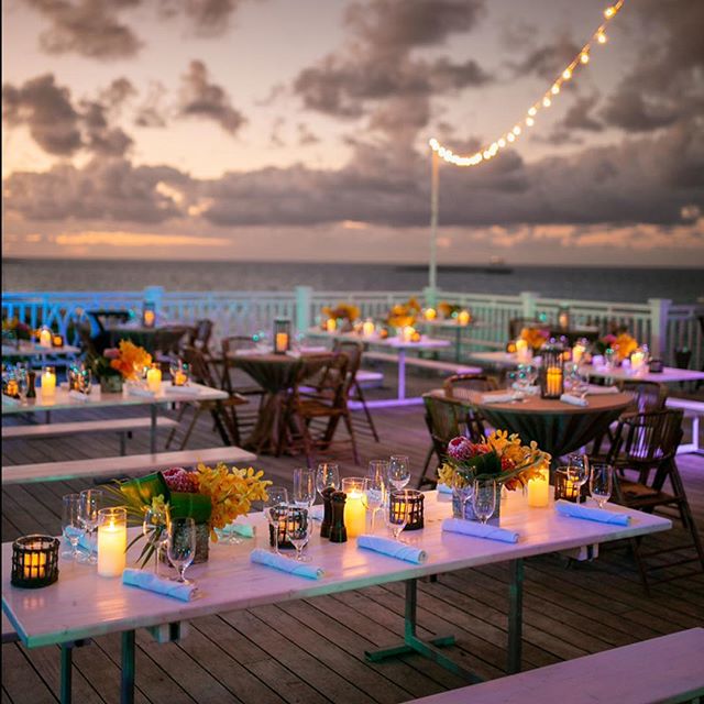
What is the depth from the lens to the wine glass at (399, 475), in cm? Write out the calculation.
Opposite edges: (399, 455), (399, 490)
Physical size across the view ≈ 12.3 cm
Apparent size = 490 - 455 = 35 px
Focal length ≈ 1060 px
Depth = focal length × physical size / apparent size = 1060 × 12.3 / 35 = 372.5 cm
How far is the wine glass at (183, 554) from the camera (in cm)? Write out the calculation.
Opposite edges: (184, 518), (178, 581)
Physical size across the view ≈ 17.0 cm
Apparent size = √((184 - 178)² + (581 - 518)²) = 63 px
Depth = focal length × physical size / apparent size = 1060 × 17.0 / 63 = 286.0 cm
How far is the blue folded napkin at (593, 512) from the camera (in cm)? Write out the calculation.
Opposite edges: (555, 506), (630, 521)
Physical size across the view ≈ 26.2 cm
Apparent size = √((630 - 555)² + (521 - 506)²) = 76 px
Depth = focal length × physical size / apparent size = 1060 × 26.2 / 76 = 365.4 cm
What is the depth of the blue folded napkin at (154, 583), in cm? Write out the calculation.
Opposite edges: (122, 574), (194, 594)
Physical size across the view ≈ 19.7 cm
Apparent size = √((194 - 122)² + (594 - 574)²) = 75 px
Depth = focal length × physical size / apparent size = 1060 × 19.7 / 75 = 278.4 cm
